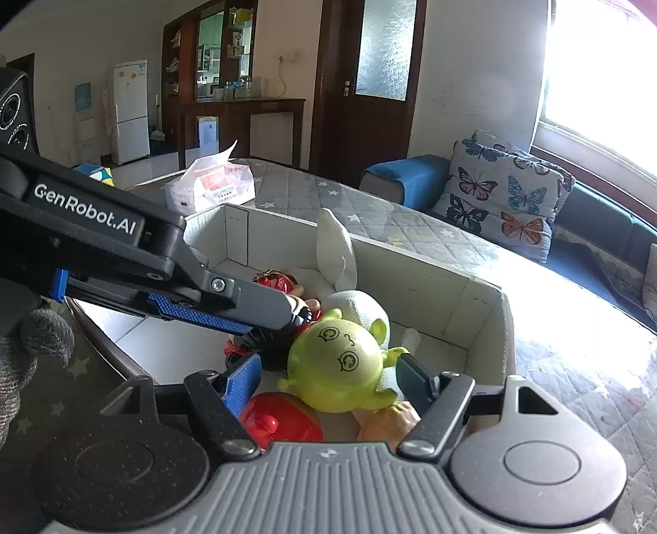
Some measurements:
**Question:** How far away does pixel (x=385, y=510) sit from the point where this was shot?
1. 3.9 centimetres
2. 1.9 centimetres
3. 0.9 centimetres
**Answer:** 1.

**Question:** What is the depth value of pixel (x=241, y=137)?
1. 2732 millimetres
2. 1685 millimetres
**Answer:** 1.

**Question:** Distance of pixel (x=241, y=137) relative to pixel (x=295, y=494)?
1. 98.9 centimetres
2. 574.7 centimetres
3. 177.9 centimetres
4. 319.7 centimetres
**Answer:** 4.

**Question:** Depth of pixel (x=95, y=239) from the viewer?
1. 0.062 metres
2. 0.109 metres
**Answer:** 1.

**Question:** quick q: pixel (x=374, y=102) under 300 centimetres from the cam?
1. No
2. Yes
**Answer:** 2.

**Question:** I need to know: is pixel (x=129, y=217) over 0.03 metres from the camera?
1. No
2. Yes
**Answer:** 2.

